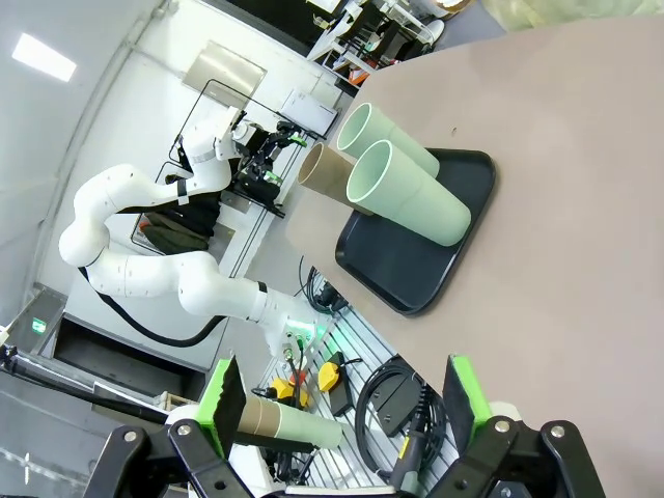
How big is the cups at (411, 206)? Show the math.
Physical span ≈ 17.2 cm
Edges: (357, 161), (455, 243)
Apparent span = sqrt((455 - 357)^2 + (243 - 161)^2) = 128 px
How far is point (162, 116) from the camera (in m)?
3.667
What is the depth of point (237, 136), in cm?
81.2
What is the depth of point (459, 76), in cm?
65.9
